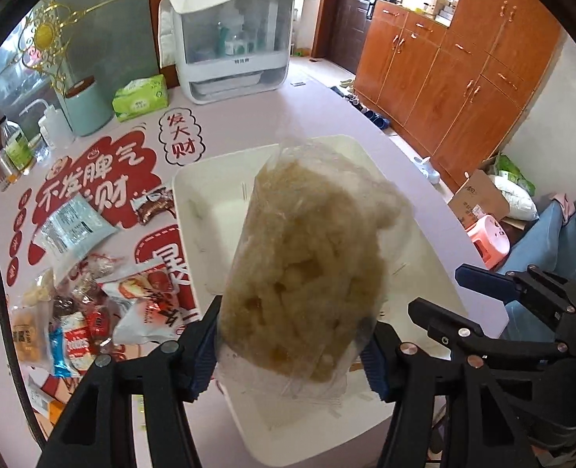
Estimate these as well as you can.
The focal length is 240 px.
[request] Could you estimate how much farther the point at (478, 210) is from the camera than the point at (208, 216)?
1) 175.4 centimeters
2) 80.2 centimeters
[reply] 2)
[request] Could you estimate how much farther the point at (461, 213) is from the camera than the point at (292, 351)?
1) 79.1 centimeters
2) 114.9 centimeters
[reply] 2)
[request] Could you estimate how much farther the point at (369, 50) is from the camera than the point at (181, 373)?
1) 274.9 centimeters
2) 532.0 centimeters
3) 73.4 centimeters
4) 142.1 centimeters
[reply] 4)
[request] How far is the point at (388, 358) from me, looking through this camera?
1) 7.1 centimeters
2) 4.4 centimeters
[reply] 1)
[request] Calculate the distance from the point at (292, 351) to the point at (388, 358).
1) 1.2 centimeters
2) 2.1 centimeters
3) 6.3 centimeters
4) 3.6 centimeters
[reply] 4)
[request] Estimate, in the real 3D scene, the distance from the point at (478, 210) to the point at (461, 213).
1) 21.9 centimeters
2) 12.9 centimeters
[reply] 2)
